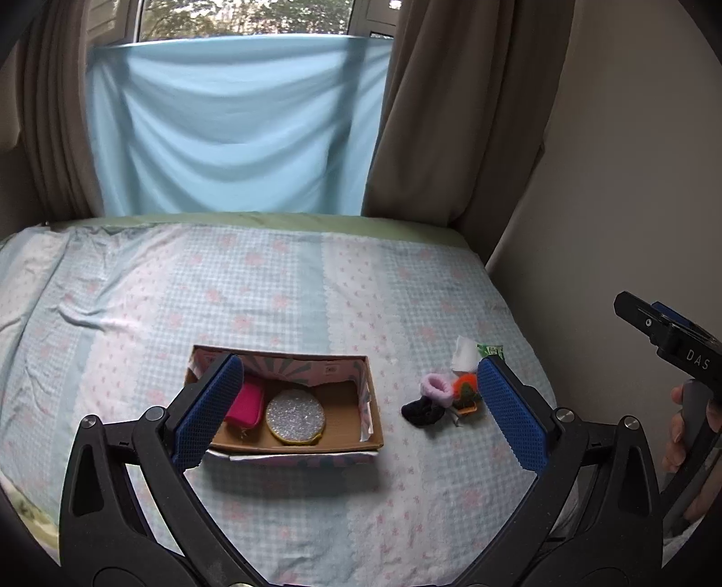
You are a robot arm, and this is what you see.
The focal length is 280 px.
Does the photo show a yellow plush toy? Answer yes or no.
No
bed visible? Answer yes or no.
Yes
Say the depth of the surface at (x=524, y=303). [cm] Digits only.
86.3
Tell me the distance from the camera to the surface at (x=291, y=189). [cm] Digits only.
103.9
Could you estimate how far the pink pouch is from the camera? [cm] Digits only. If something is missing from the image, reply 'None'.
42.2
